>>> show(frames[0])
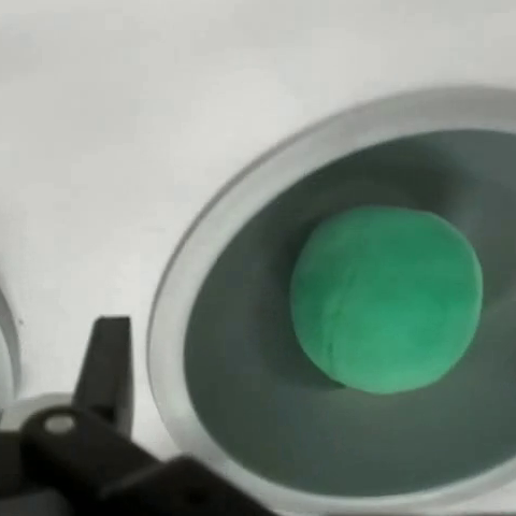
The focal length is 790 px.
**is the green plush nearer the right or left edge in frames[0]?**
right

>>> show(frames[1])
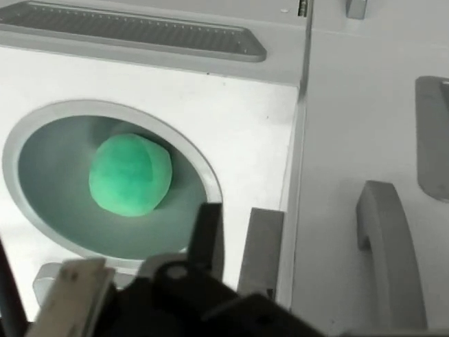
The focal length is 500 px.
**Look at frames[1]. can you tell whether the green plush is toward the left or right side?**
left

